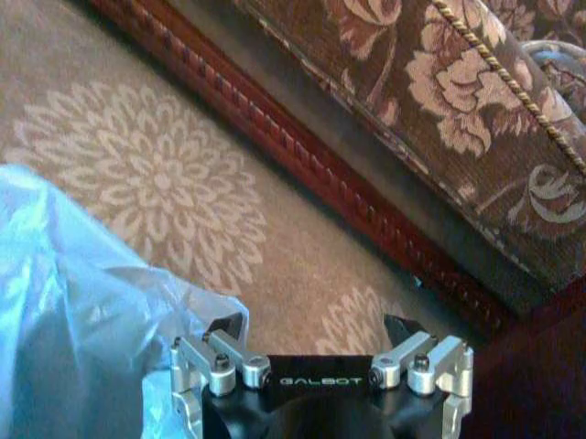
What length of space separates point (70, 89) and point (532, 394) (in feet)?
2.612

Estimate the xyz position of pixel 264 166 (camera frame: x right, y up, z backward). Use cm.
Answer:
(-8.3, 11.4, -77.8)

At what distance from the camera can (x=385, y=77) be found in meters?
0.487

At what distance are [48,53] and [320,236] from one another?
639mm

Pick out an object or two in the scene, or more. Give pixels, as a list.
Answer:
- garbage bag (73, 312)

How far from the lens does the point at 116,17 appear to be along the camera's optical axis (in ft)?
2.003

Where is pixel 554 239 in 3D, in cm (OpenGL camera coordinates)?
(49.1, -2.0, -56.1)

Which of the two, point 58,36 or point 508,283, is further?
point 508,283

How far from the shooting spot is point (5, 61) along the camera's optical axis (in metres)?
0.520

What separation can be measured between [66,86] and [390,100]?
0.603 meters

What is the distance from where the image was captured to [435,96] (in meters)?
0.489

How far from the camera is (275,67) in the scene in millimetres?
596

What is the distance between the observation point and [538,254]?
0.580m

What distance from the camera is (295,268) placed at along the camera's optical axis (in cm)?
65.7

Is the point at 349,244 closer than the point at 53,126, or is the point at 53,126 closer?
the point at 53,126

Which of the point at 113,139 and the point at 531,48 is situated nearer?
the point at 113,139

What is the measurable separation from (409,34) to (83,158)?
0.563 m

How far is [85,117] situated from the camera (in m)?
0.554
